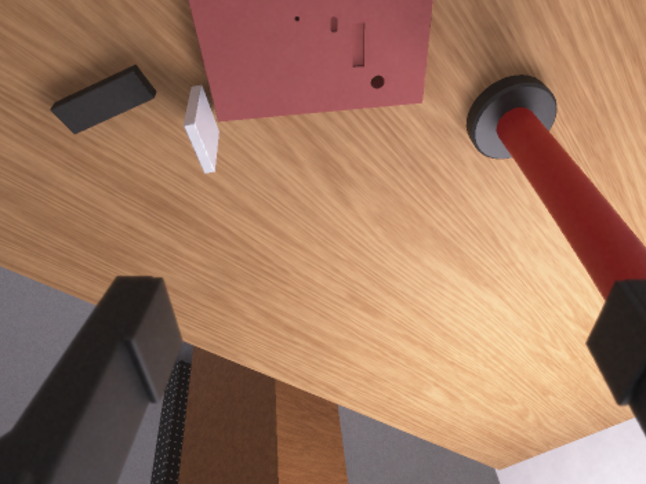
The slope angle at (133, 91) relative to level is 0 deg.
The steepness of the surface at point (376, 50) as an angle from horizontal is 0 deg.
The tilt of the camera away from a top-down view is 46 deg.
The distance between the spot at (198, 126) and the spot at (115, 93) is 9 cm.
